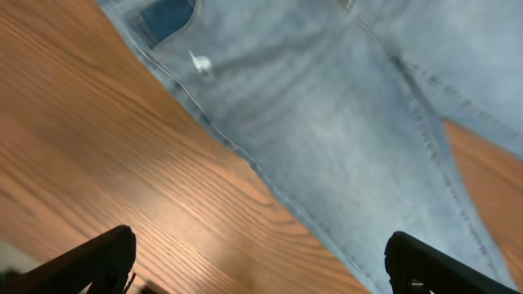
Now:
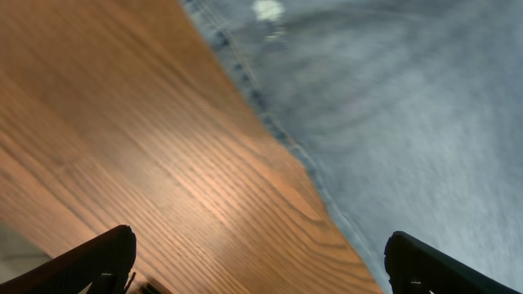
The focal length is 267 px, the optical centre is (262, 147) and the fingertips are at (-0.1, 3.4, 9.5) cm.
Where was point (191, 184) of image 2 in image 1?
[169, 191]
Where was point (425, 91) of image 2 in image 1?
[312, 97]
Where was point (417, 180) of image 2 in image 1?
[328, 159]
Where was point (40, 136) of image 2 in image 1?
[55, 175]
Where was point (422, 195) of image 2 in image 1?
[336, 169]
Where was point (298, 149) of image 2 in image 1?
[239, 149]
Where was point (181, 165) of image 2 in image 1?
[160, 178]
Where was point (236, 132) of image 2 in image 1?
[196, 146]
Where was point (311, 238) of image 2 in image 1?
[267, 219]
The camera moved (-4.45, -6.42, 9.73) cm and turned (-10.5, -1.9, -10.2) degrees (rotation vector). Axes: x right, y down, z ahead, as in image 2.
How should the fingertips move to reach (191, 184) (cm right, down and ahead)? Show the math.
In image 1: (169, 191)
Lens distortion: small
Corrected for the turn = (169, 191) rotated by (10.5, 1.9, 10.2) degrees = (178, 126)
Parallax in y = 126 - 184 = -58 px
Pixels from centre = 126 - 147 = -21 px
Depth = (focal length * move down - pixels from centre * move ahead) / parallax = (267 * (-6.42) - (-21) * 9.73) / (-58) = (-1714.14 - (-204.33)) / (-58) = -1509.81 / (-58) = 26.0 cm
Right of the camera = (x - centre x) * depth / focal length = (191 - 262) * 26.0 / 267 = -6.9 cm
Down from the camera = (y - centre y) * depth / focal length = (184 - 147) * 26.0 / 267 = 3.6 cm
Offset = (right, down, depth) - fingertips = (-6.9, 3.6, 26.0) - (-0.1, 3.4, 9.5) = (-6.8, 0.2, 16.5) cm
Between the fingers? no
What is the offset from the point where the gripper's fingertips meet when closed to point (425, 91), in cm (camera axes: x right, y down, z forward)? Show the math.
In image 1: (312, 97)
Lens distortion: small
Corrected for the turn = (312, 97) rotated by (10.5, 1.9, 10.2) degrees = (337, 55)
Parallax in x = 337 - 425 = -88 px
Pixels from centre = 337 - 262 = 75 px
Depth = (focal length * move right - pixels from centre * move ahead) / parallax = (267 * (-4.45) - 75 * 9.73) / (-88) = (-1188.15 - 729.75) / (-88) = -1917.9 / (-88) = 21.8 cm
Right of the camera: about 13.5 cm
Down from the camera: about -4.6 cm
Offset = (right, down, depth) - fingertips = (13.5, -4.6, 21.8) - (-0.1, 3.4, 9.5) = (13.6, -8.0, 12.3) cm
Between the fingers? no
